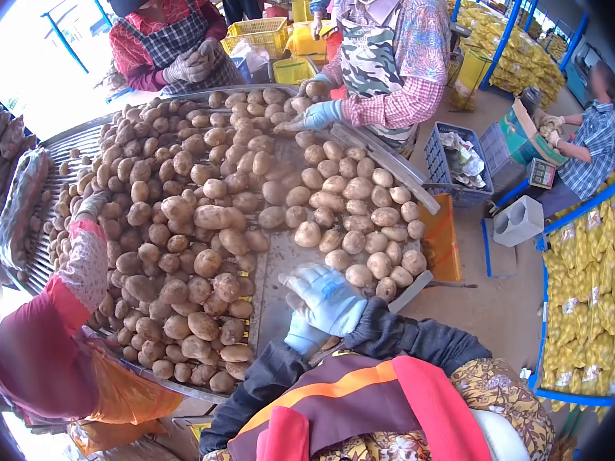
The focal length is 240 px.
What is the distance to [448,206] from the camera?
2.261ft

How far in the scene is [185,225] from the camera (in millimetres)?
523

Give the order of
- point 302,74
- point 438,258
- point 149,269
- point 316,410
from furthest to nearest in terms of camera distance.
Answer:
1. point 302,74
2. point 438,258
3. point 149,269
4. point 316,410

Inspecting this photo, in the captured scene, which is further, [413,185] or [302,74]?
[302,74]

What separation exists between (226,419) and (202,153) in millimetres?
674

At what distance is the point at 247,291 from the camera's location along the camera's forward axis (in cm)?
52.5

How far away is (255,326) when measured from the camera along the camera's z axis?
1.742 feet

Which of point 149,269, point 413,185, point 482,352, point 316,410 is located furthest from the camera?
point 413,185

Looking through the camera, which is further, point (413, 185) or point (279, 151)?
point (279, 151)

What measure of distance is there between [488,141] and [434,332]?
140.3 cm

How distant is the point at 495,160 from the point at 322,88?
3.833ft

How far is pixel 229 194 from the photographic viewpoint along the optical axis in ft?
1.89

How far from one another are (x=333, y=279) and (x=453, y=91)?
2099 millimetres

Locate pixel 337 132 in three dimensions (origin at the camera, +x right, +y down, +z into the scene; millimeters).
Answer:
(92, -301, 674)

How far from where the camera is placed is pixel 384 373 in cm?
24.1

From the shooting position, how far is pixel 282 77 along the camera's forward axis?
1.07m

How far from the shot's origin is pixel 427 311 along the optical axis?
117.6 cm

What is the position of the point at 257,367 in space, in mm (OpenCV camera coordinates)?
(-77, 219, 322)

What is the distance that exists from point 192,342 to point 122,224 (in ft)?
1.21

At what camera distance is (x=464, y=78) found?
1.28 metres

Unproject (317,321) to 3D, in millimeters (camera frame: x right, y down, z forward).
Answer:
(16, 133, 328)

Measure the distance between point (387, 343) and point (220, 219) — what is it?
0.42 metres
